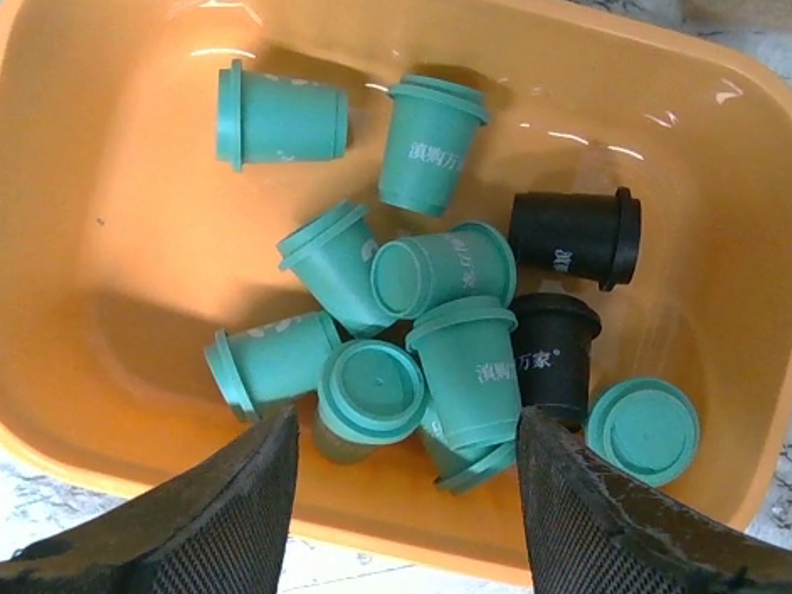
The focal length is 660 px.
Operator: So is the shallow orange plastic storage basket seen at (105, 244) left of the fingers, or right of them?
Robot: Left.
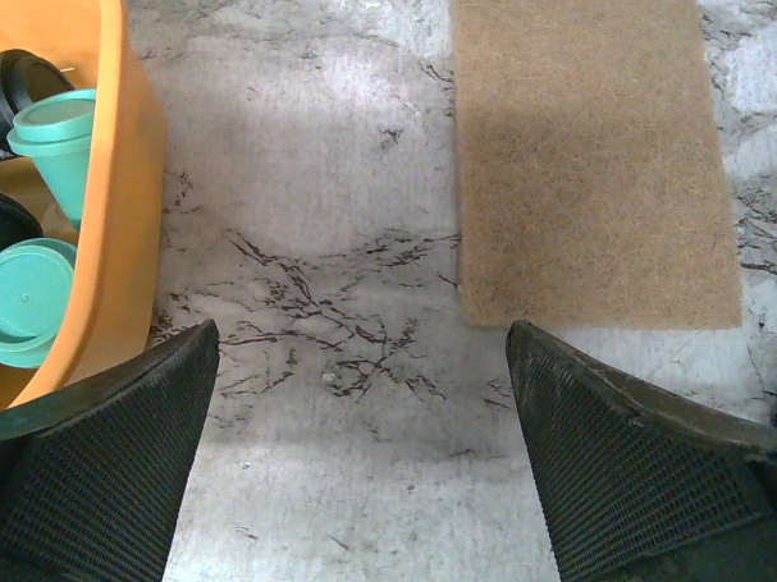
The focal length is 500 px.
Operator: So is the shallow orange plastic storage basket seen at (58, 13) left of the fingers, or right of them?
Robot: Left.
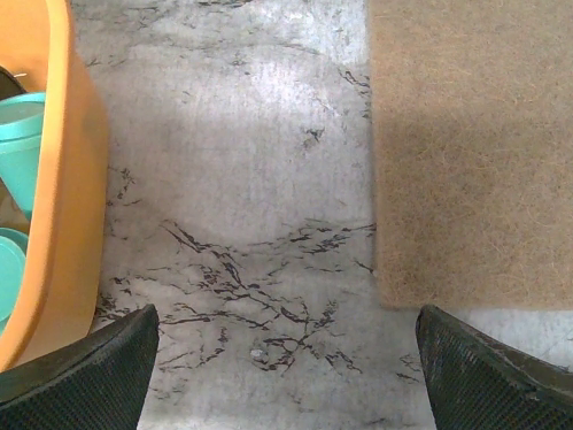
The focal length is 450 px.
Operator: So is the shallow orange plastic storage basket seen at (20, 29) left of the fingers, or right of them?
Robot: Left.
